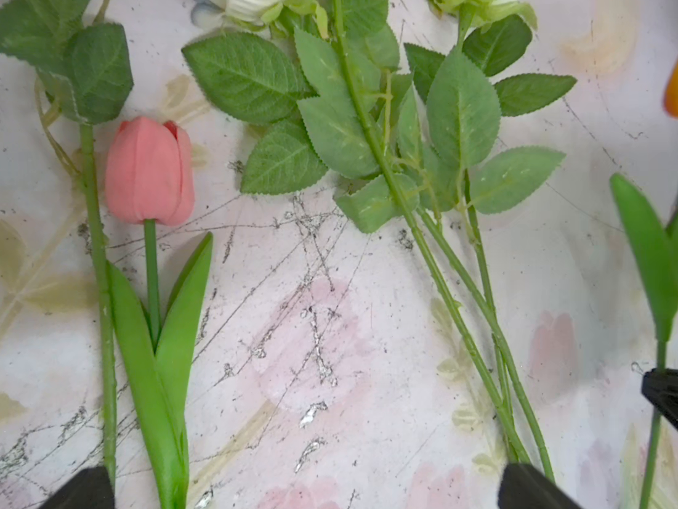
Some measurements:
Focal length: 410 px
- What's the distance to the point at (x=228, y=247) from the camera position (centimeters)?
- I'd estimate 20.9 cm.
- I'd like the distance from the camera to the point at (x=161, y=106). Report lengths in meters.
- It's about 0.197 m away.
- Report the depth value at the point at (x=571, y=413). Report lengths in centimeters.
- Close to 32.7 cm.
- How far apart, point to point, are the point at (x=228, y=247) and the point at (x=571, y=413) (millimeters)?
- Around 283 mm, point to point.
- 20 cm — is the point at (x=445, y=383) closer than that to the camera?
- Nope
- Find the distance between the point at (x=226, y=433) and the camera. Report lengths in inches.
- About 8.0 in from the camera.
